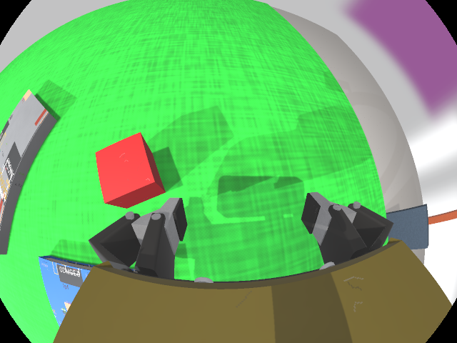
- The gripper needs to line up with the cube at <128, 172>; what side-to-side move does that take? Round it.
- 7 cm left.
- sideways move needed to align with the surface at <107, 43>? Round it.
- 21 cm left.
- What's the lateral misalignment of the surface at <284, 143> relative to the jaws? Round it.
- 4 cm right.
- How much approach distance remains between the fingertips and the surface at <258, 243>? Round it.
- 1 cm.
